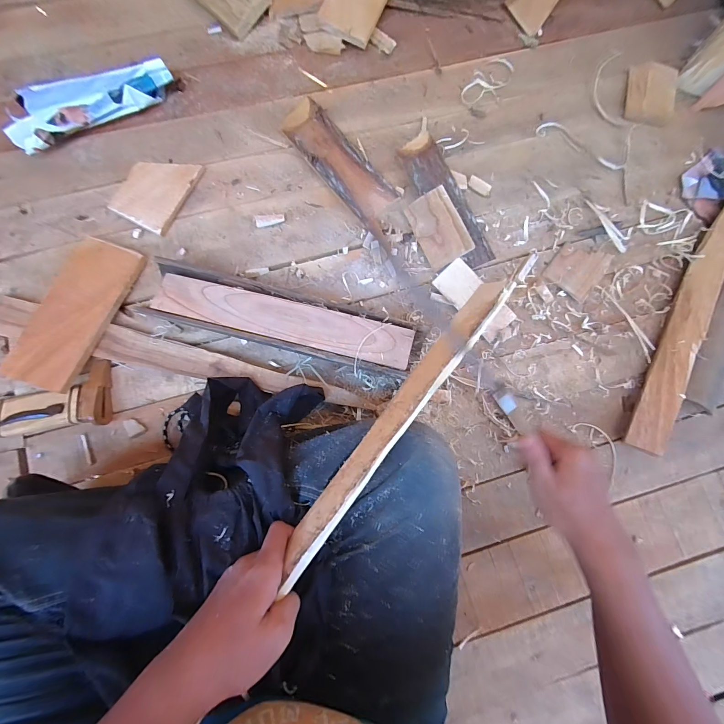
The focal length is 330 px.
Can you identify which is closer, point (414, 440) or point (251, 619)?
point (251, 619)

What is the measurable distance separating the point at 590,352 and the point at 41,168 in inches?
38.26

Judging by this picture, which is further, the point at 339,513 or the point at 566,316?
the point at 566,316

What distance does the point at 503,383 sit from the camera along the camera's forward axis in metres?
0.536

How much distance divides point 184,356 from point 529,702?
72.6 centimetres

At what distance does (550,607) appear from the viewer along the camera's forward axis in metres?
0.492

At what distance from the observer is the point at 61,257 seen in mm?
524

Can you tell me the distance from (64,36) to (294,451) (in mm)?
859

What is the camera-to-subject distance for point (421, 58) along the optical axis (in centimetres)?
62.2

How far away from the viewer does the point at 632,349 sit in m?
0.552

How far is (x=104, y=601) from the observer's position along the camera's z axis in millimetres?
291

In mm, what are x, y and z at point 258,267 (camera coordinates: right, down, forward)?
(-173, -158, 551)

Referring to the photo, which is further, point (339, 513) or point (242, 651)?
point (339, 513)

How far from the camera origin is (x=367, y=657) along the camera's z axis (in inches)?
12.32

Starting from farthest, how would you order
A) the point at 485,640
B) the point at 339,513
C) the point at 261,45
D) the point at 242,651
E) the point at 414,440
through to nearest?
the point at 261,45
the point at 485,640
the point at 414,440
the point at 339,513
the point at 242,651

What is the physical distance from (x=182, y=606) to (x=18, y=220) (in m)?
0.654

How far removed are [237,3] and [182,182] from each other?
1.167ft

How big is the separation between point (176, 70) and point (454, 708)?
1.133 meters

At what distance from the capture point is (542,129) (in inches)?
24.44

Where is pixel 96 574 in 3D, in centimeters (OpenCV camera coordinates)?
(-23.5, 18.8, 29.1)

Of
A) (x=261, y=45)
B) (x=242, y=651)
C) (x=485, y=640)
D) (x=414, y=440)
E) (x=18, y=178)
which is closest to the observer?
(x=242, y=651)

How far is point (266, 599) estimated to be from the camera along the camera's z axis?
26.4 centimetres

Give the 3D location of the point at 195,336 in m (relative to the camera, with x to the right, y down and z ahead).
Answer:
(-0.269, -0.042, 0.533)
